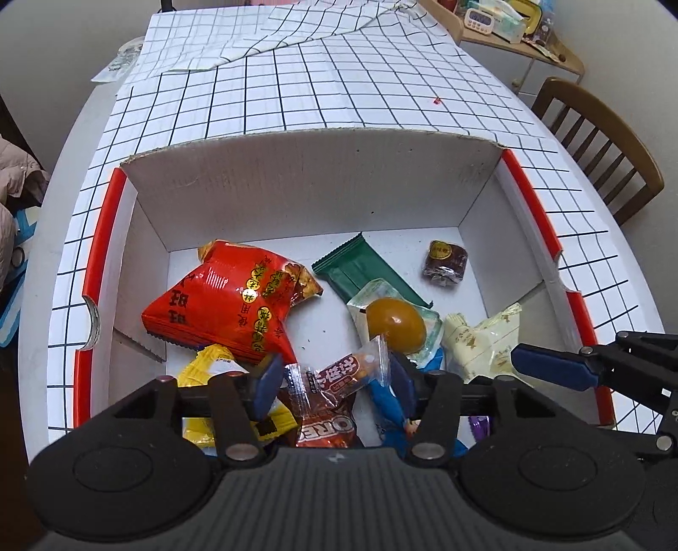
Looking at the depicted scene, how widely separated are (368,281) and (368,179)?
0.08m

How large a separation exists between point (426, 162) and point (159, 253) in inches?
8.77

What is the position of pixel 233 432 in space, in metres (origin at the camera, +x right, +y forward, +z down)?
(-0.024, 0.067, 0.036)

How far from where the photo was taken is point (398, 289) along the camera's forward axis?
250 mm

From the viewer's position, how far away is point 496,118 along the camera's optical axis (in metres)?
0.41

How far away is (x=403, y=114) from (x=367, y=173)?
225 millimetres

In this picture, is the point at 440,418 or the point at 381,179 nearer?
the point at 440,418

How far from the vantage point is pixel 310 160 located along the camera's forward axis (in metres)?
0.20

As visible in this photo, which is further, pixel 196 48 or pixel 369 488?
pixel 196 48

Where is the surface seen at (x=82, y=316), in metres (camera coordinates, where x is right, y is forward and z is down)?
(-0.231, 0.222, 0.031)

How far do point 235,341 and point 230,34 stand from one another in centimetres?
62.9

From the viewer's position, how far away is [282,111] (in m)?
0.36

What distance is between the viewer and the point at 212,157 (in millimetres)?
182

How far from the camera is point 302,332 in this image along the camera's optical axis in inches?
9.40

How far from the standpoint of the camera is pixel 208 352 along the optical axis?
156 mm

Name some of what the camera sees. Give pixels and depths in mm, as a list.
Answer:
- box (314, 187): 223 mm

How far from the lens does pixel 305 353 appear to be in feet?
0.76

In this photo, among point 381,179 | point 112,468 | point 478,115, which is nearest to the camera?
point 112,468
